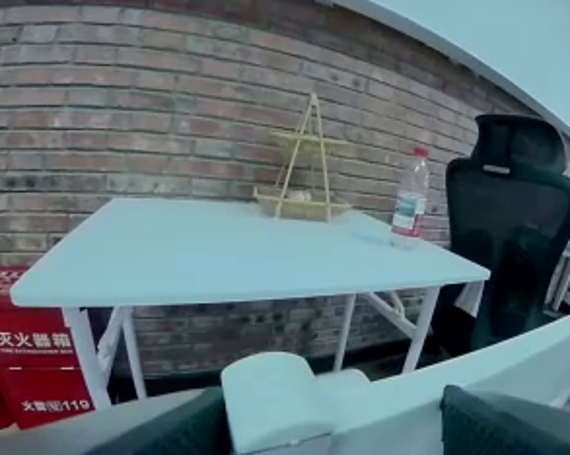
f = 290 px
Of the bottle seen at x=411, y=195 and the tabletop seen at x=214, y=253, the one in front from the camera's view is the tabletop.
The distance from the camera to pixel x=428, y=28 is 81.8 centimeters.
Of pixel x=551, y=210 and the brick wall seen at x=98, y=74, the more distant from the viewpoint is the brick wall seen at x=98, y=74.
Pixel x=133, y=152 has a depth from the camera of 80.4 centimeters.
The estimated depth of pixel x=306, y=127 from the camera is 93.0 centimeters.
